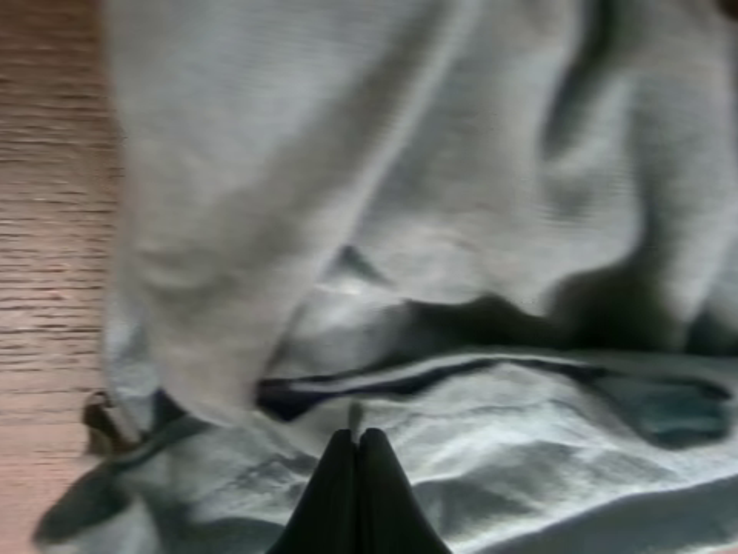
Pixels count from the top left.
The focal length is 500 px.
The extra depth of pixel (x=79, y=453) over pixel (x=375, y=342) is 36 millimetres.
Between pixel (x=203, y=530) and pixel (x=56, y=160), the lens is nearest to pixel (x=56, y=160).
Seen from the camera, pixel (x=17, y=340) lies further off than pixel (x=325, y=463) by about 32 millimetres.
